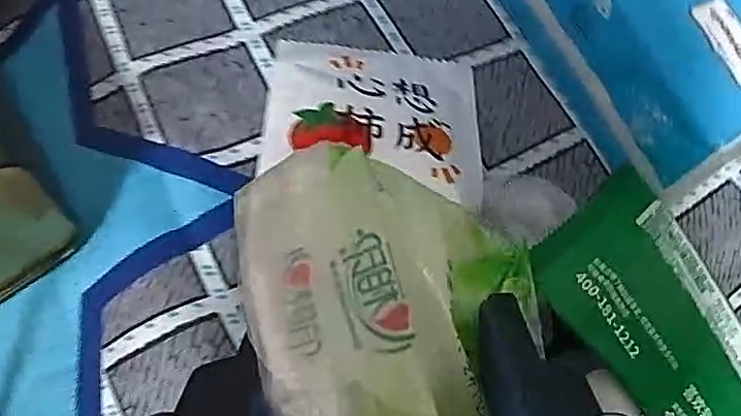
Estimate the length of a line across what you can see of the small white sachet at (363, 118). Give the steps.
Real size ≈ 6.5 cm
Edges: (267, 104), (480, 137)
Size in pixels = √((480 − 267)² + (137 − 104)²) = 216 px
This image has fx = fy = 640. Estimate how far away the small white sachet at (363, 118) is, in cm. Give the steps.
Distance from the camera = focal length × real size ÷ size in pixels = 640 × 6.5 ÷ 216 = 19.3 cm
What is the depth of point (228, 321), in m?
0.159
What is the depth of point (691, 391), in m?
0.142
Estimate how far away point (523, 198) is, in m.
0.188
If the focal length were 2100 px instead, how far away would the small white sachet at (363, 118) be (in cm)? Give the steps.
Distance from the camera = focal length × real size ÷ size in pixels = 2100 × 6.5 ÷ 216 = 63.2 cm
